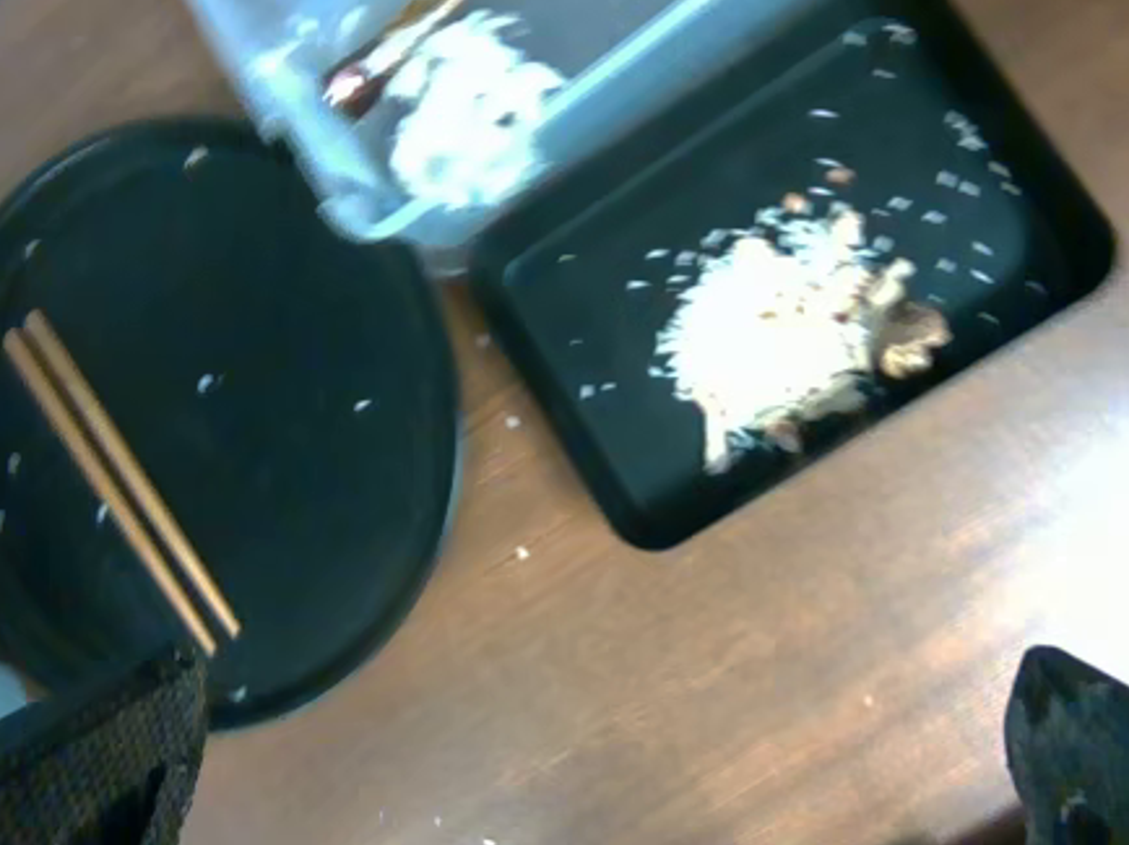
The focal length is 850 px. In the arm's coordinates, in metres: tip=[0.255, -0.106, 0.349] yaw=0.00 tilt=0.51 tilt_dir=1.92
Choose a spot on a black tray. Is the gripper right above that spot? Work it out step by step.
Black tray: pixel (877, 58)
Spot straight below the gripper: (733, 479)
Gap right in the image ≈ 0.076 m
Gap up in the image ≈ 0.218 m
Image right, in the arm's axes = (cos(yaw), sin(yaw)) = (cos(0.00), sin(0.00)) = (1.000, 0.000)
Image up, in the arm's axes = (-sin(yaw), cos(yaw)) = (0.000, 1.000)
Move = gap right * image right + gap up * image up = 0.076 * (1.000, 0.000) + 0.218 * (0.000, 1.000) = (0.076, 0.218) m
Goal = tip + move = (0.255, -0.106) + (0.076, 0.218) = (0.331, 0.112) m
Distance to move = sqrt(0.076^2 + 0.218^2) = 0.231 m
Lined up (within 0.02 m)? 0.231 >= 0.02, so no
